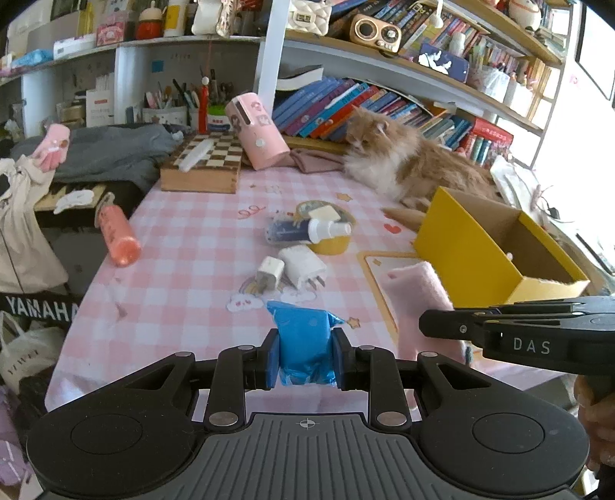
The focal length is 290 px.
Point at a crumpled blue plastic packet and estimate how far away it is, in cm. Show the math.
Pixel: (303, 338)
Edge pixels: (296, 385), (305, 308)
Size in the image = √((305 − 296)² + (385 − 308)²) = 78 px
Physical size ≈ 3.8 cm
Distance from the camera = focal length × physical size ÷ size in the image = 290 × 3.8 ÷ 78 = 14.1 cm
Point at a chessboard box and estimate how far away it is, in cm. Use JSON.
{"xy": [203, 164], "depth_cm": 46.8}
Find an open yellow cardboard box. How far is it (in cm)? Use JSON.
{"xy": [469, 253], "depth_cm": 33.4}
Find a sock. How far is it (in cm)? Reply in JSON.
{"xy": [419, 291], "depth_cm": 19.0}
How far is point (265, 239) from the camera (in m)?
0.409
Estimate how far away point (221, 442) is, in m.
0.051
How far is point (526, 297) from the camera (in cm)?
26.7
